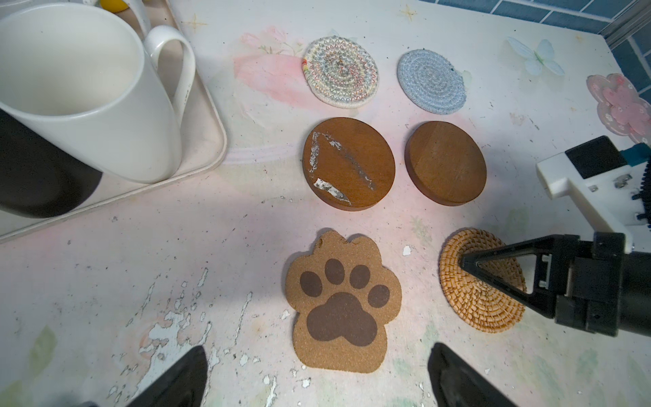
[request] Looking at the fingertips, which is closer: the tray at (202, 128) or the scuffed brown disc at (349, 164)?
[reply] The scuffed brown disc
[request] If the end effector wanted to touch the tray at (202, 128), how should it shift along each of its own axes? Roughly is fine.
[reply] Left 12 cm, up 6 cm and forward 20 cm
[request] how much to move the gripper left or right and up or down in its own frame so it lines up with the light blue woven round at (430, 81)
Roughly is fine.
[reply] Right 17 cm and up 11 cm
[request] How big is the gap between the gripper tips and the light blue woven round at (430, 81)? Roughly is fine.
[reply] About 38 cm
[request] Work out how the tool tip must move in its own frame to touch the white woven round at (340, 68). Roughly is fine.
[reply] Right 3 cm, up 12 cm and forward 29 cm
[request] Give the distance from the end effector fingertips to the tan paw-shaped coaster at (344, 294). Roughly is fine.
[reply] About 13 cm
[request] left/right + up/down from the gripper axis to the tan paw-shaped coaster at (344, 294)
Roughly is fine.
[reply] Right 3 cm and down 7 cm
